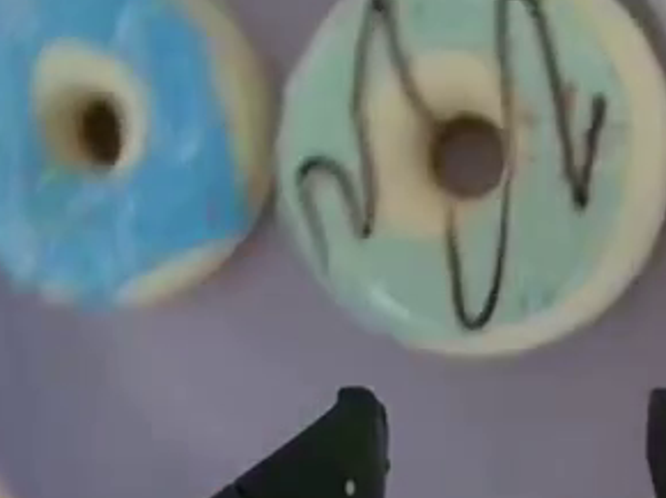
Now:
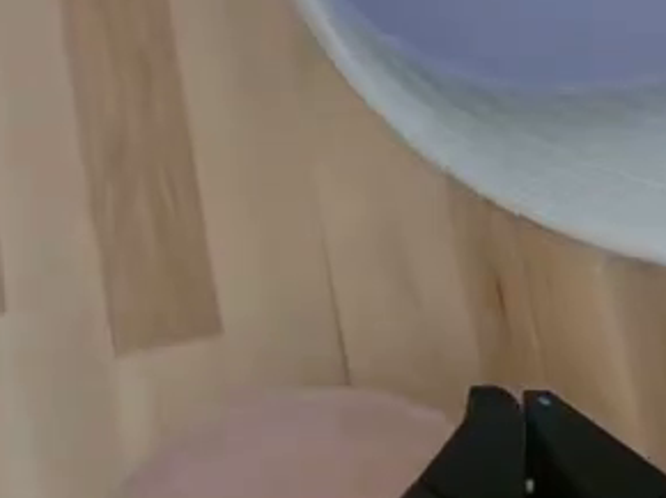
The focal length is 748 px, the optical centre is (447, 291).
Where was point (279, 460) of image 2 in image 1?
out of view
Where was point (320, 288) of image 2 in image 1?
out of view
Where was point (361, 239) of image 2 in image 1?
out of view
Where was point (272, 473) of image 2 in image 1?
out of view
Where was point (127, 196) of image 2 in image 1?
out of view
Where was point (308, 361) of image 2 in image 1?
out of view
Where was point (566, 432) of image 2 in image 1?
on the gripper
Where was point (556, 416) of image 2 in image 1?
on the gripper
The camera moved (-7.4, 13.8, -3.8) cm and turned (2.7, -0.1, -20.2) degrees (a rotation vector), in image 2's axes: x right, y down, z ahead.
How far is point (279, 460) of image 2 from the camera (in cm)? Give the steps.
Same point in image 1: out of view, so can't triangulate
Estimated depth ≈ 23.7 cm
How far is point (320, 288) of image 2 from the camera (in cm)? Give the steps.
Same point in image 1: out of view, so can't triangulate
Estimated depth ≈ 24.8 cm
